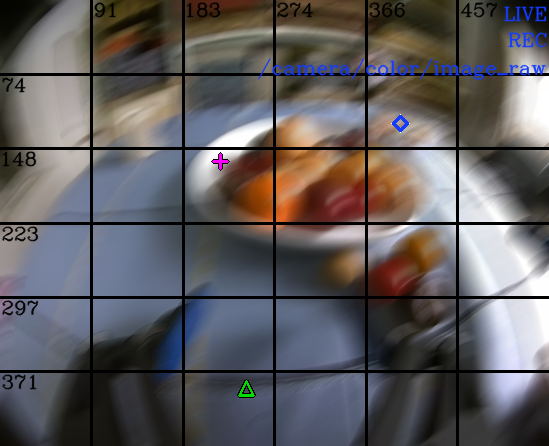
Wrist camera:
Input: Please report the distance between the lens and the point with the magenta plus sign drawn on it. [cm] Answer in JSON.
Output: {"estimate_cm": 24}
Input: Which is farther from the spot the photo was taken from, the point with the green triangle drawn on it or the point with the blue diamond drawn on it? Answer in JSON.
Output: {"estimate": "point with the blue diamond drawn on it"}
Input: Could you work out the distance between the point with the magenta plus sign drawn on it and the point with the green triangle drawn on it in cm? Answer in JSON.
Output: {"estimate_cm": 23}
